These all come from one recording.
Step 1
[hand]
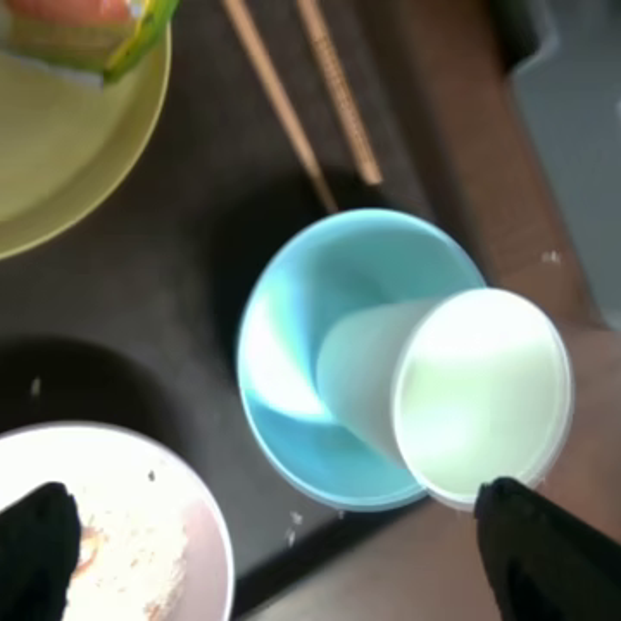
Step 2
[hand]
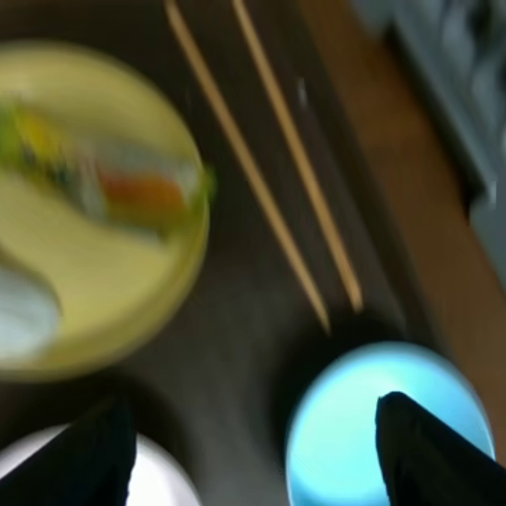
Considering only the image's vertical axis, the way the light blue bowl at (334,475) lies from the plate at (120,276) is down.
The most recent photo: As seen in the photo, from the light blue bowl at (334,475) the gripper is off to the left.
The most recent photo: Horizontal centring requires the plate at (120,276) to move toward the right.
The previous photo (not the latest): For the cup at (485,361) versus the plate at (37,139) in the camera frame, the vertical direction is down.
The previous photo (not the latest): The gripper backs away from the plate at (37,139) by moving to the right.
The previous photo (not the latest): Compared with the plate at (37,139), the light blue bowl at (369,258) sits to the right in the photo.
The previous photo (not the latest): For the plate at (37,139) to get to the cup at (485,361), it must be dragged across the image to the right.
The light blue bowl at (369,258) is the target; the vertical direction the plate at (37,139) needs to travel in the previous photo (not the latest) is down.
